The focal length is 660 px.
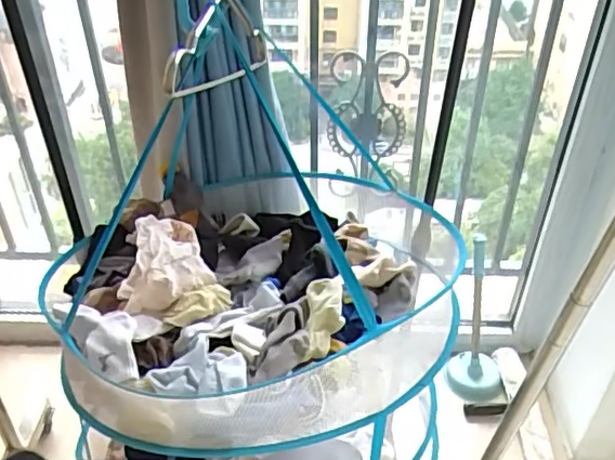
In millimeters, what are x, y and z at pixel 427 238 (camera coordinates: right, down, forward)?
(210, 16, 1180)

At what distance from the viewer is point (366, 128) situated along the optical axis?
5.394ft

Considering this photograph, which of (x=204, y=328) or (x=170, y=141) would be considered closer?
(x=204, y=328)

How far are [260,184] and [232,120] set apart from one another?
183 millimetres

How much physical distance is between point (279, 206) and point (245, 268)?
0.263 m

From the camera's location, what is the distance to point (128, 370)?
0.797 meters

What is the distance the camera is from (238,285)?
3.395 feet

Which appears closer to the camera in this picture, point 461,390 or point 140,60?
point 140,60

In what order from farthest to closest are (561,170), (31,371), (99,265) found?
(31,371) → (561,170) → (99,265)

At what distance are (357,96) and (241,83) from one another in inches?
22.81

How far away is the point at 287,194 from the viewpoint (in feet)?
4.224

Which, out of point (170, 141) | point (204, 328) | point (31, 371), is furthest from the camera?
point (31, 371)

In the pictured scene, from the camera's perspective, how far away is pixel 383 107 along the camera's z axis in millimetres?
1563

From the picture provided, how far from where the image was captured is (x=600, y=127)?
1.491 m

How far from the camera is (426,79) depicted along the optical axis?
1498mm

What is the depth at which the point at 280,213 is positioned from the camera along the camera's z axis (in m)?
1.293

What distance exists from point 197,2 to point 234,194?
1.182ft

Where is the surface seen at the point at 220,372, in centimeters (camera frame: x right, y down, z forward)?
(-10.8, 17.6, 80.8)

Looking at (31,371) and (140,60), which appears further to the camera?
(31,371)

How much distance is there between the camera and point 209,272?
1.019 meters

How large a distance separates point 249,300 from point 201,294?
0.080 metres

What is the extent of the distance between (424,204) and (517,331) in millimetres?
833

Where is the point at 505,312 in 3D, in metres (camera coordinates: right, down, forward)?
(0.536, 0.225, 1.825)
